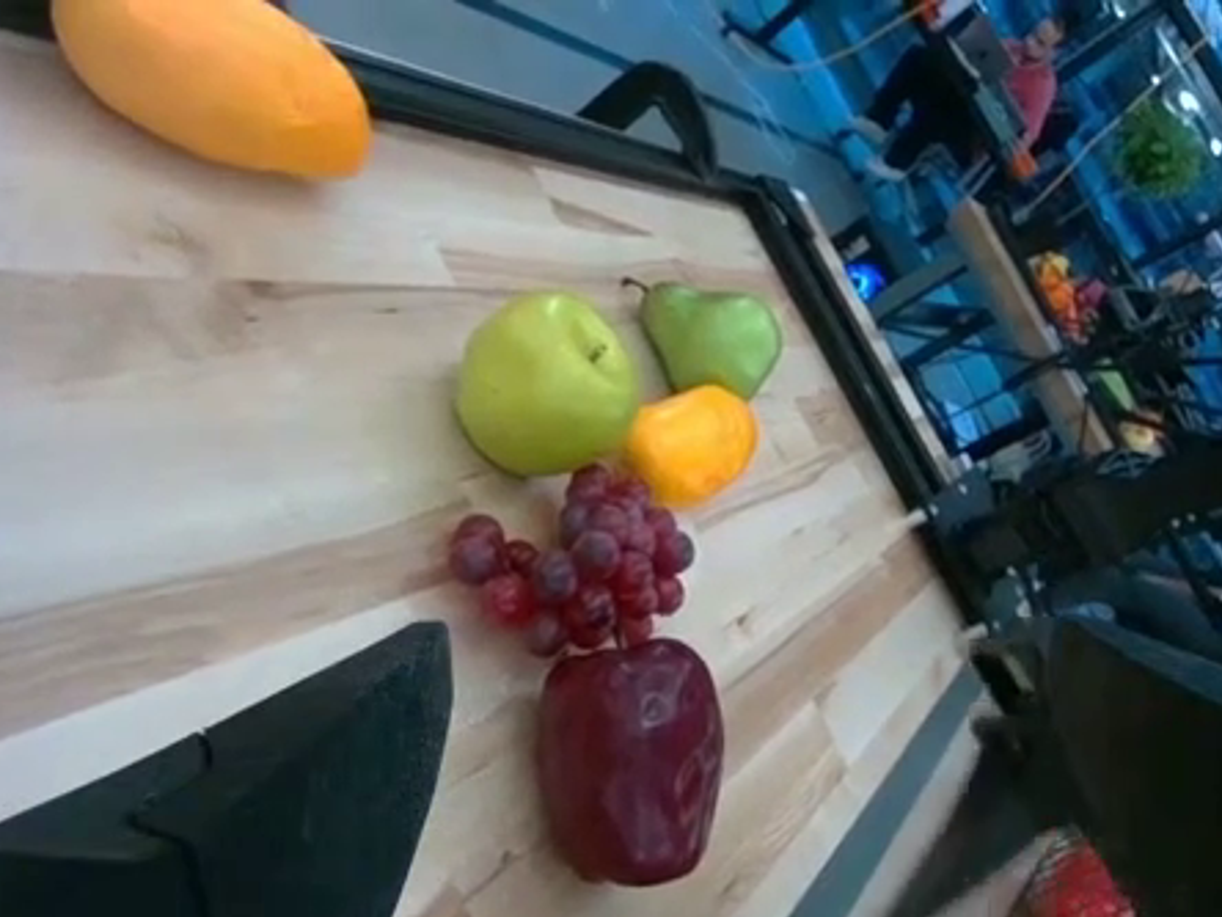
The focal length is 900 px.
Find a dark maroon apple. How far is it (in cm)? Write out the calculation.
Pixel: (626, 706)
Endpoints: (630, 648), (630, 885)
Span in pixels = 885 - 648 = 237 px
True span ~ 7.9 cm
Distance from the camera = focal length * true span / span in pixels = 900 * 7.9 / 237 = 30.0 cm
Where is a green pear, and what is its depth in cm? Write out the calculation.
Pixel: (711, 329)
Endpoints: (647, 332), (778, 348)
Span in pixels = sqrt((778 - 647)**2 + (348 - 332)**2) = 132 px
True span ~ 7.8 cm
Distance from the camera = focal length * true span / span in pixels = 900 * 7.8 / 132 = 53.2 cm
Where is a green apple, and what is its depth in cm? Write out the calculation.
Pixel: (546, 375)
Endpoints: (462, 426), (620, 347)
Span in pixels = sqrt((620 - 462)**2 + (426 - 347)**2) = 177 px
True span ~ 7.4 cm
Distance from the camera = focal length * true span / span in pixels = 900 * 7.4 / 177 = 37.6 cm
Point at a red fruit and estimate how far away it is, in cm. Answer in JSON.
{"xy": [505, 596], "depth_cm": 32.9}
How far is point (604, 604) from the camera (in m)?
0.336
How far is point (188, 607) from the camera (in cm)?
25.8
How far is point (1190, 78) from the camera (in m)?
3.771
